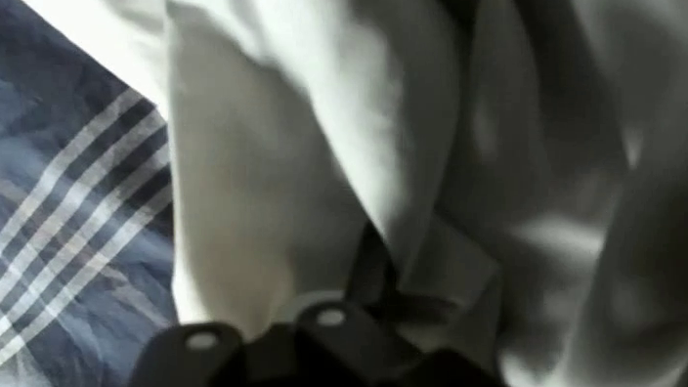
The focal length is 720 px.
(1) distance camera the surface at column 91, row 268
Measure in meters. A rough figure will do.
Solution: 0.30 m.
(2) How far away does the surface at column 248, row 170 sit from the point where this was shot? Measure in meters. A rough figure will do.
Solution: 0.15 m.
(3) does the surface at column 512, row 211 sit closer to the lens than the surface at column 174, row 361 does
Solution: Nope.
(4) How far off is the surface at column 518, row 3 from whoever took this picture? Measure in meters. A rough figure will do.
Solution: 0.13 m.
